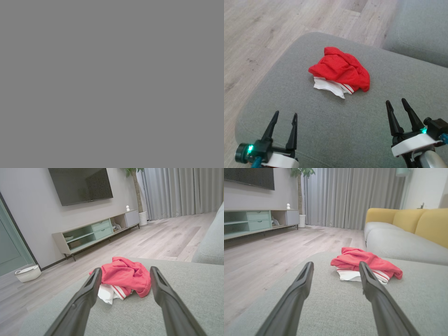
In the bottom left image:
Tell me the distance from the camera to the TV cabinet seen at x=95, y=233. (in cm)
About 222 centimetres from the camera.
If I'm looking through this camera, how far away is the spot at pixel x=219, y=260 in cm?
It's about 41 centimetres away.
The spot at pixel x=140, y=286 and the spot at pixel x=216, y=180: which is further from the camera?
It's the spot at pixel x=216, y=180.
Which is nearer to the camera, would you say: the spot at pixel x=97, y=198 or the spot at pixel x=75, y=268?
The closer one is the spot at pixel x=75, y=268.
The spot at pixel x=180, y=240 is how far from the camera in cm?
156 centimetres from the camera.
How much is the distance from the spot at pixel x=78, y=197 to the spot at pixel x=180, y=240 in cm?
About 186 centimetres, straight-line.
